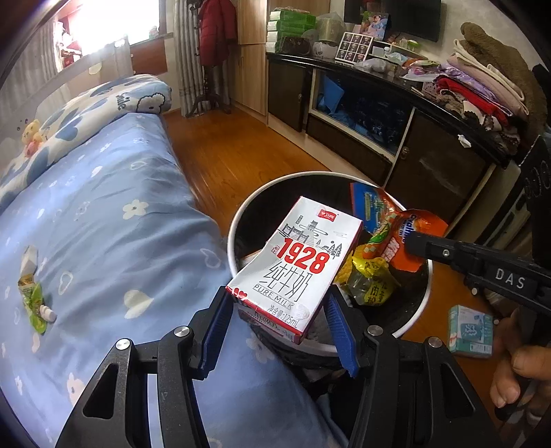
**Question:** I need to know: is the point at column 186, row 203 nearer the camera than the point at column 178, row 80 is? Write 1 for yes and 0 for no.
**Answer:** 1

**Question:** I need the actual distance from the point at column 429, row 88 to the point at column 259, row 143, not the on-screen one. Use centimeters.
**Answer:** 103.2 centimeters

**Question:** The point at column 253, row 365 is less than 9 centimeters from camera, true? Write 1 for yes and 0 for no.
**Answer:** 0

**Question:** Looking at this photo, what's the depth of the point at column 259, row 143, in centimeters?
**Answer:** 128.7 centimeters

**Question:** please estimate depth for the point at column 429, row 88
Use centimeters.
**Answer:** 60.6 centimeters

